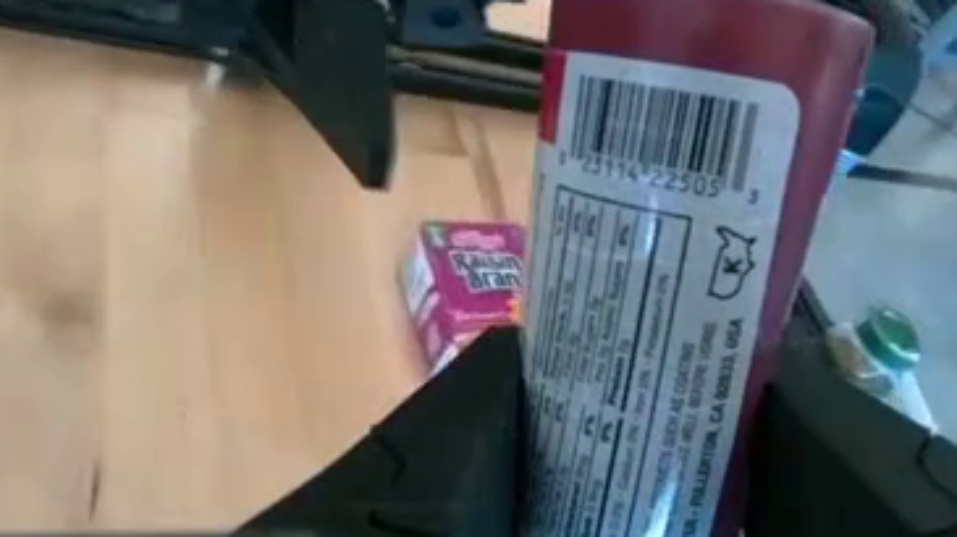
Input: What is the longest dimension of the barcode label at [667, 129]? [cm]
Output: 1.7
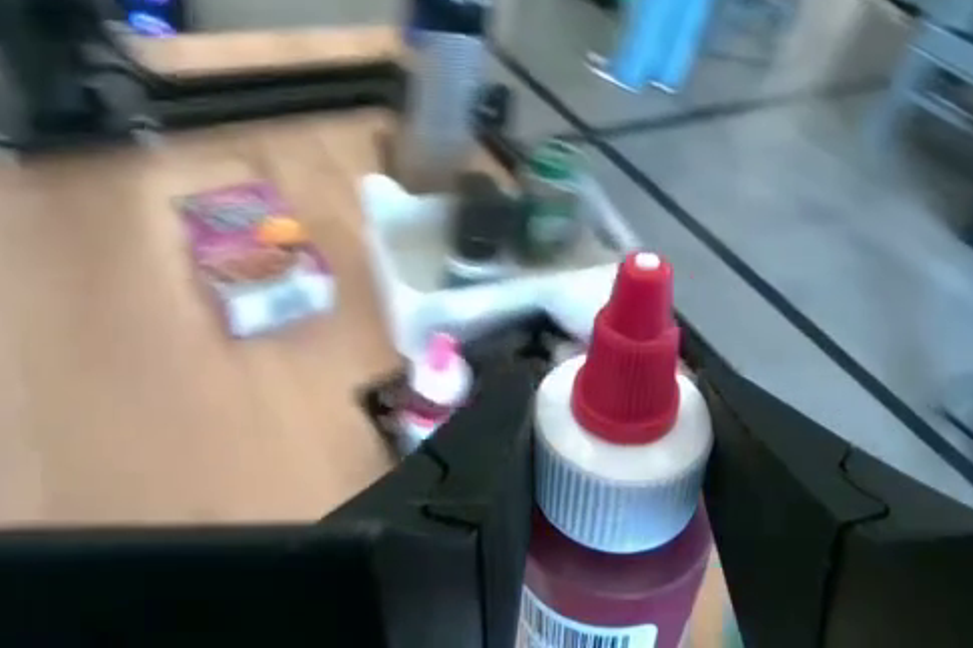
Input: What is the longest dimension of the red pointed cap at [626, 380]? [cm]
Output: 2.5
